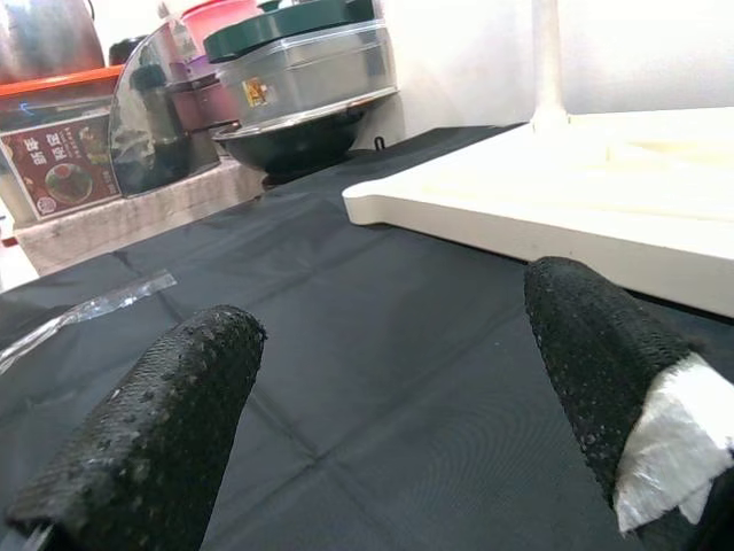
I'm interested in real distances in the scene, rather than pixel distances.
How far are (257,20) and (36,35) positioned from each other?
52.4 cm

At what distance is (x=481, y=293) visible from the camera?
1.079 feet

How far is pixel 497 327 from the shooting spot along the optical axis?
0.942 feet

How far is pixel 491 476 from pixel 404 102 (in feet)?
3.093

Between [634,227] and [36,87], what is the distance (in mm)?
1153

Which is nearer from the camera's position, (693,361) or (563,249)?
(693,361)

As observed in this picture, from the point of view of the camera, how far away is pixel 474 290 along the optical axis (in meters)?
0.334

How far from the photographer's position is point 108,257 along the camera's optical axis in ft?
2.025

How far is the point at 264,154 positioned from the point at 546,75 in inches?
21.95

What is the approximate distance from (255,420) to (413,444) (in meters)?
0.090

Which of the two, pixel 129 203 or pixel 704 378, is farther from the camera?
pixel 129 203

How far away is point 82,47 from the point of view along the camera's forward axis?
41.97 inches

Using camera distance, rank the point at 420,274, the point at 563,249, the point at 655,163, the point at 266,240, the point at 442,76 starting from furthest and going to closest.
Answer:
the point at 442,76
the point at 266,240
the point at 655,163
the point at 420,274
the point at 563,249

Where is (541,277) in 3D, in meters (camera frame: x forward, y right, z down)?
(0.097, 0.035, 0.001)

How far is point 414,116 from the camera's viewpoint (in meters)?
1.013

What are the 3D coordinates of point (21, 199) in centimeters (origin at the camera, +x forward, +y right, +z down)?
(100.6, -75.3, -15.3)

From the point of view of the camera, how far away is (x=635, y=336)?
0.226ft

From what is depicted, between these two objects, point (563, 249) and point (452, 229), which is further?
point (452, 229)

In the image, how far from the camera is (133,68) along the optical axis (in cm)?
107.1

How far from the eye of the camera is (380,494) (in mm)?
195

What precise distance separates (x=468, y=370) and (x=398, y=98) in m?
0.882

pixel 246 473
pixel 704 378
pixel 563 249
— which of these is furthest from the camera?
pixel 563 249

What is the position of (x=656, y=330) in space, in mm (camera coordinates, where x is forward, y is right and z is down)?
(69, 42, 9)
